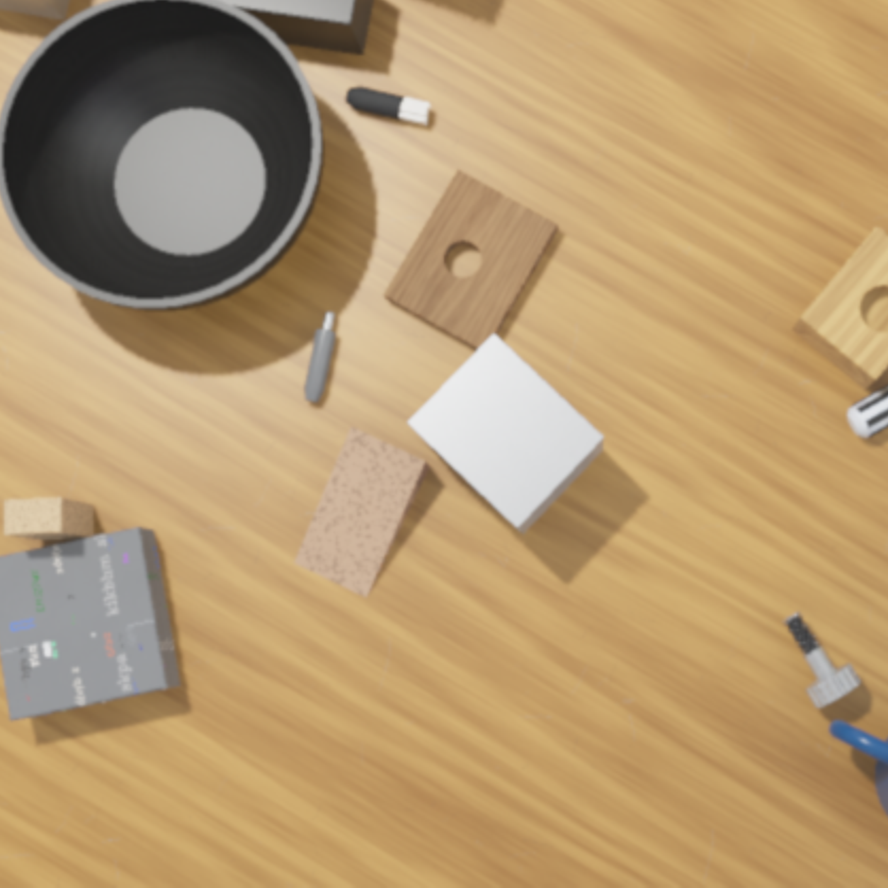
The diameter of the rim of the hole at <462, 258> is 2.1 cm.
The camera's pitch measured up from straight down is 8°.
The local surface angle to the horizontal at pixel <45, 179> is 59°.
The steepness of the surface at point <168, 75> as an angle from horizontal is 44°.
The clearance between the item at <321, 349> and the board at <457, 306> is 3.0 cm.
